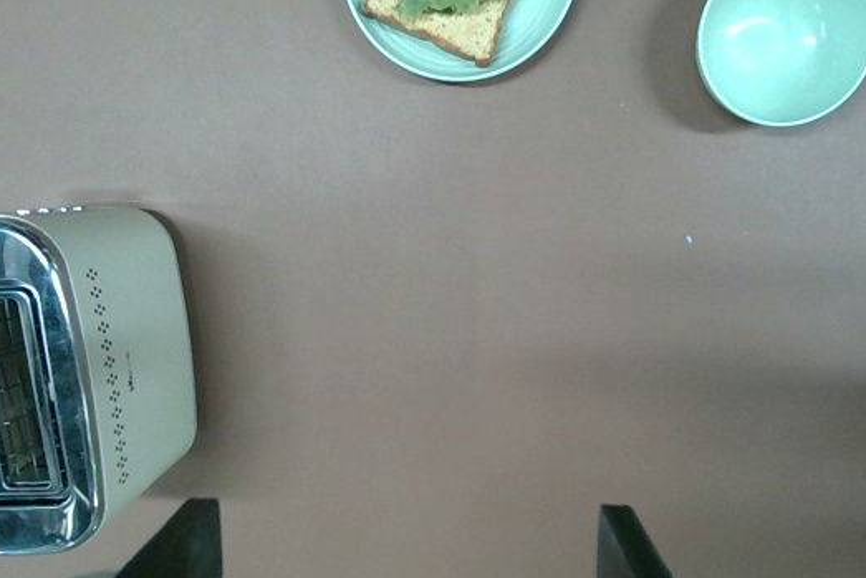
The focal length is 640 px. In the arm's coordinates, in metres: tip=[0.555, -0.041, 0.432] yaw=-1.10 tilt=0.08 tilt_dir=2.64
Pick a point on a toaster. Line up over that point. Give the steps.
Toaster: pixel (60, 298)
Going straight down, the gripper lands at: (470, 302)
Offset right in the picture ≈ -0.279 m
Offset up in the picture ≈ 0.030 m
Picture right, in the arm's axes = (cos(yaw), sin(yaw)) = (cos(-1.10), sin(-1.10)) = (0.454, -0.891)
Picture up, in the arm's axes = (-sin(yaw), cos(yaw)) = (0.891, 0.454)
Move = offset right × picture right + offset up × picture up = -0.279 × (0.454, -0.891) + 0.030 × (0.891, 0.454) = (-0.100, 0.262) m
Goal = tip + move = (0.555, -0.041) + (-0.100, 0.262) = (0.455, 0.221) m
Length of the move = √((-0.100)² + 0.262²) = 0.280 m
Lined up already (within 0.02 m)? 0.280 ≥ 0.02, so no
